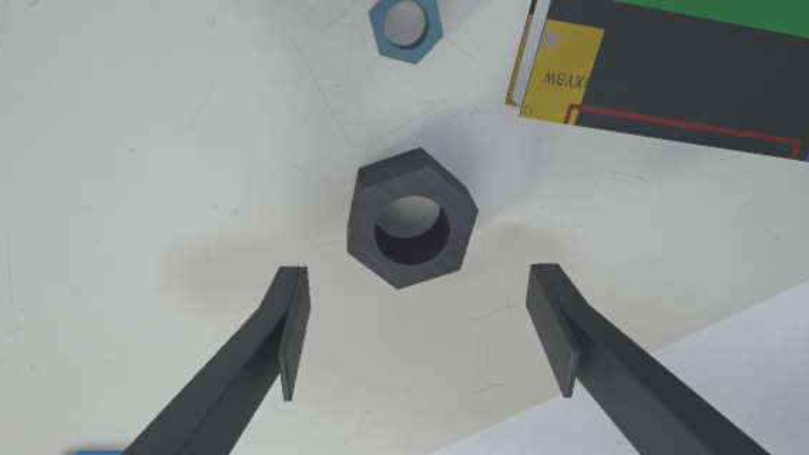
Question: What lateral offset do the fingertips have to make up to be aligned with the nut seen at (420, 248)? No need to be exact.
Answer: 2 mm to the right

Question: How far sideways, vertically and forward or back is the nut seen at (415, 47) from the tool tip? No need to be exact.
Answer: 1 mm to the left, then 67 mm up, then 23 mm forward

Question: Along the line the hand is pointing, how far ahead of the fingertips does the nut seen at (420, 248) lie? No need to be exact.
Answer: Roughly 22 mm

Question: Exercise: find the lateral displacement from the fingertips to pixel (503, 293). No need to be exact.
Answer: 36 mm to the right

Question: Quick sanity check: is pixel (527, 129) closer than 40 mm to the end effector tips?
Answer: No

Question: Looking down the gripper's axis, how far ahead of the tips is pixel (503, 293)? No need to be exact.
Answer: Roughly 34 mm

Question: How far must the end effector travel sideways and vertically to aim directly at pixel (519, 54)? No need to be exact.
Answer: 32 mm to the right, then 63 mm up

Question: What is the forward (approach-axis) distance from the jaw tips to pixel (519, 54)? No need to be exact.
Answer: Roughly 33 mm

